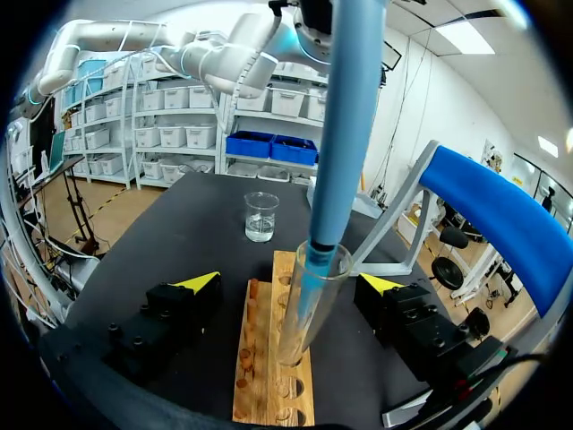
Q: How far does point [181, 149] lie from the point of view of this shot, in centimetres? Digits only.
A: 163.8
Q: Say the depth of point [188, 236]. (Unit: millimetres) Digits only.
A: 344
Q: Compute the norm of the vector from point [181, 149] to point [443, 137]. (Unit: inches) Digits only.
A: 141.8
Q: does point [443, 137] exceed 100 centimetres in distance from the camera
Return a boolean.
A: True
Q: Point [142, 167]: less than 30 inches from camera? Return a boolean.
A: False
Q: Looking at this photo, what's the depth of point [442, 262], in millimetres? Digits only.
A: 1002
